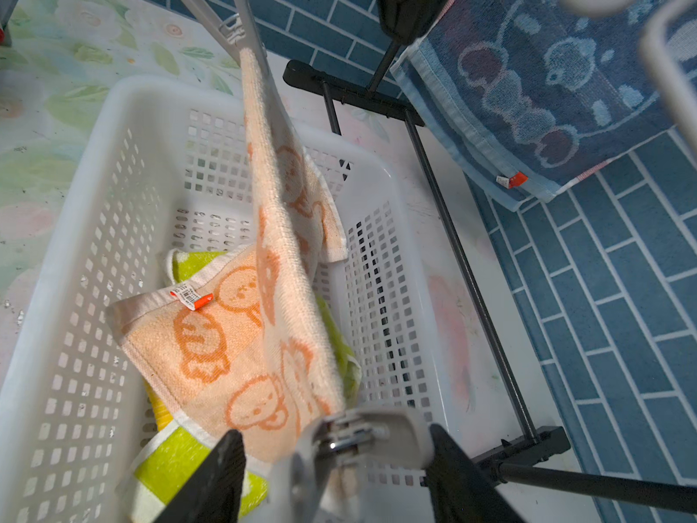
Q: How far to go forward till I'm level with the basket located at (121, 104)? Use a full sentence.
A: Looking down the gripper's axis, the fingertips are behind the basket located at (121, 104) by 17.8 cm.
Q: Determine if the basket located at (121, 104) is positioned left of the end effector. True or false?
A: true
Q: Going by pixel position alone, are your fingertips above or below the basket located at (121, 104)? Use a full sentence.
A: The fingertips appear below the basket located at (121, 104) in the picture.
